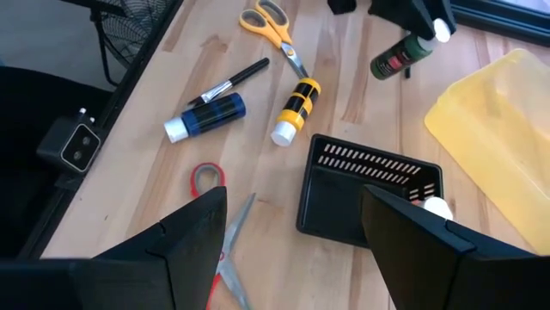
(1) Would the red scissors @ (232, 233) be farther from the viewpoint than the spot at (384, 226)? Format: JSON
Solution: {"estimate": true}
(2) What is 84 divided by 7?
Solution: 84 divided by 7 is 12.
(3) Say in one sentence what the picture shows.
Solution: The picture shows a wooden work surface with scissors, tape, tubes and a black basket, with dark gripper parts reaching into view.
(4) Please tell me the depth of the spot at (61, 121) as seen from the camera. Report lengths in cm. Format: JSON
Solution: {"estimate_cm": 28.1}
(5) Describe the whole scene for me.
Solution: Craft items, including scissors, glue-stick-like tubes and a roll of red tape, are spread over a light wooden surface around a black basket. Dark gripper fingers reach in from the bottom edge, and another dark gripper is near a green bottle at the top. A yellowish translucent container sits on the right, and part of a fan shows at the top left.
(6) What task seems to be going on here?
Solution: A robot setup appears to be sorting or picking up craft supplies on a table.
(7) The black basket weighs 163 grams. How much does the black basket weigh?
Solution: The black basket weighs 163 grams.
